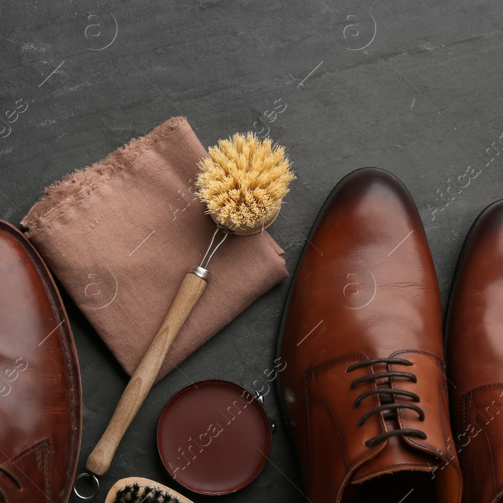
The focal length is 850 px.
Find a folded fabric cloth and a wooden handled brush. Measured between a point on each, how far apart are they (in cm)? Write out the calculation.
Folded fabric cloth: at (147, 246), depth ≈ 53.7 cm
Wooden handled brush: at (236, 211), depth ≈ 51.1 cm
Gap across the image ≈ 6.1 cm
Depth gap = 53.7 - 51.1 = 2.6 cm
Distance = √(gap across the image² + depth gap²) = √(6.1² + 2.6²) = 6.6 cm
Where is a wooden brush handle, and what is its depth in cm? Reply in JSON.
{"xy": [145, 374], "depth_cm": 51.1}
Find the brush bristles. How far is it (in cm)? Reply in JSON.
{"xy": [244, 180], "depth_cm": 50.6}
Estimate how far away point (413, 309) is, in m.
0.537
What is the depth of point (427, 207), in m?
0.574
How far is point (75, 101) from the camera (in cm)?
56.6
